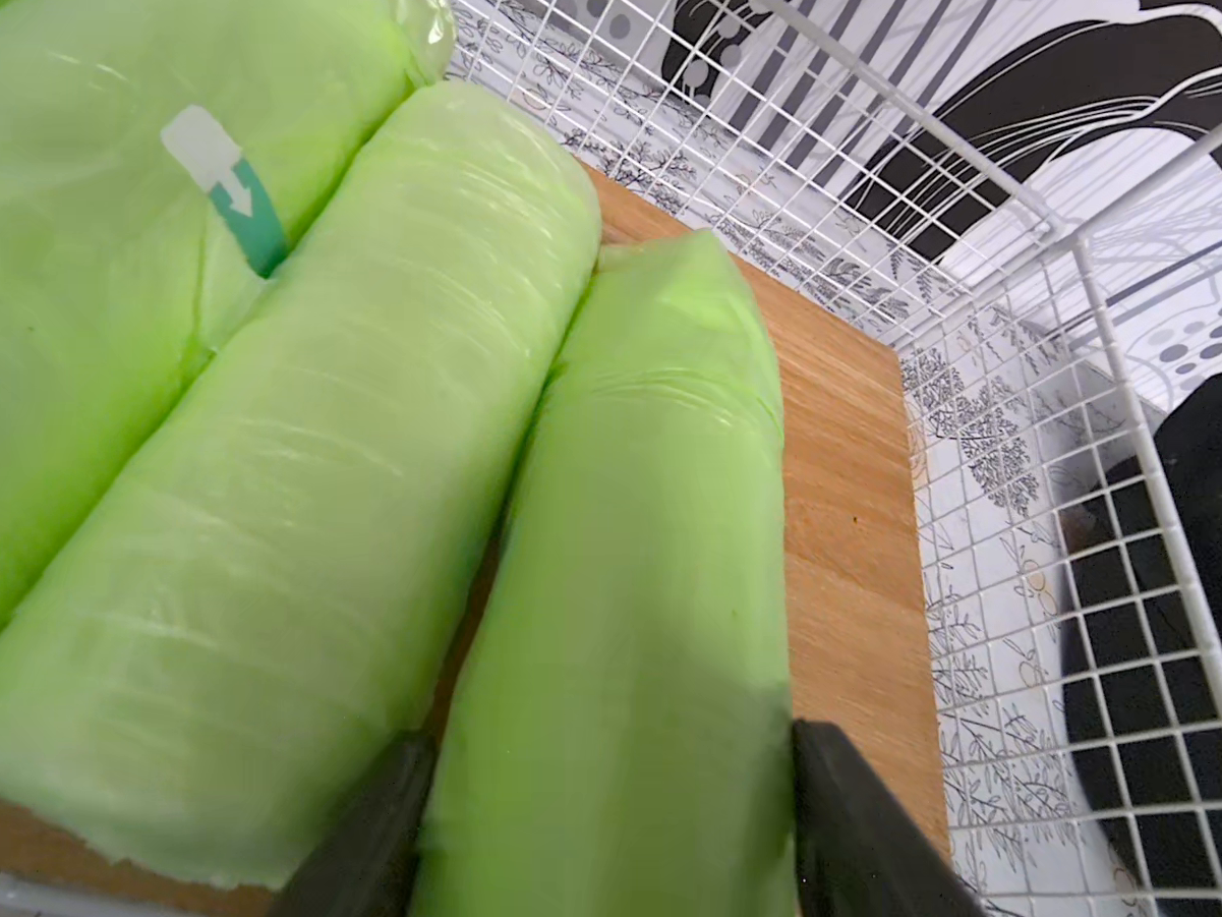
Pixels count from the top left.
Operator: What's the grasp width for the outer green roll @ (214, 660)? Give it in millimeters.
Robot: 47 mm, roughly.
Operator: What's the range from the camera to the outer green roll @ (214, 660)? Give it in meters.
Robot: It's about 0.078 m away.
